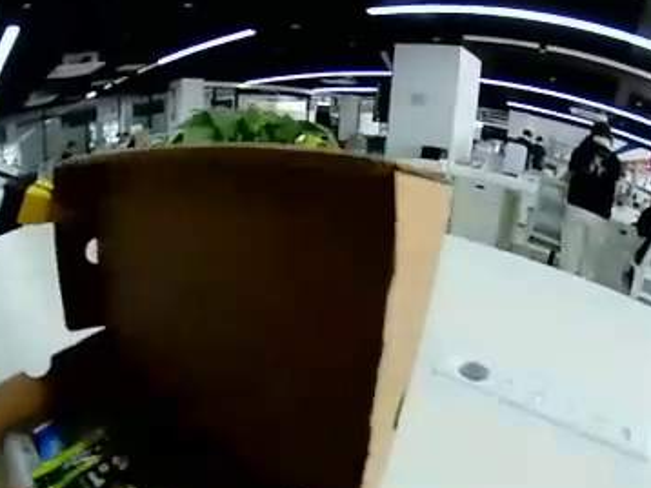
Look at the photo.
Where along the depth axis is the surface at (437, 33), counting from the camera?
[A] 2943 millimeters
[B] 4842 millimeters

[B] 4842 millimeters

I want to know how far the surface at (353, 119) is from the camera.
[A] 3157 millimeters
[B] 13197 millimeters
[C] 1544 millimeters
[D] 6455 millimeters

[D] 6455 millimeters

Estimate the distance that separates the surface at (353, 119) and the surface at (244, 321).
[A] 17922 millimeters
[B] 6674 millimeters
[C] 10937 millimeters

[B] 6674 millimeters

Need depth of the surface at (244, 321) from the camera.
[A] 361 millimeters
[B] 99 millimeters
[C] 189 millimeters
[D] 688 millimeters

[C] 189 millimeters

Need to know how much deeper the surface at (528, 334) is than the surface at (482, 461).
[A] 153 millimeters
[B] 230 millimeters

[B] 230 millimeters

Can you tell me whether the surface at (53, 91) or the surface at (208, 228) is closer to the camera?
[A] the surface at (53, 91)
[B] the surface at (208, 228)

[B] the surface at (208, 228)

